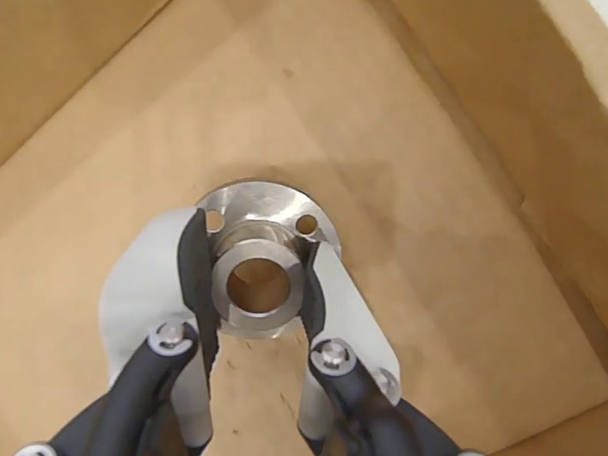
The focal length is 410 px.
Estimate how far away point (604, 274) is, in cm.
10.4
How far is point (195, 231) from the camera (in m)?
0.117
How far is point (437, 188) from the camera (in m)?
0.133
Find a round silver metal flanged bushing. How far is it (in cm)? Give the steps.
Location: (264, 228)
Edge pixels: (262, 181), (285, 329)
Span in pixels = sqrt((285 - 262)^2 + (329 - 181)^2) = 150 px
Physical span: about 5.0 cm
Distance from the camera = focal length * physical span / span in pixels = 410 * 5.0 / 150 = 13.7 cm
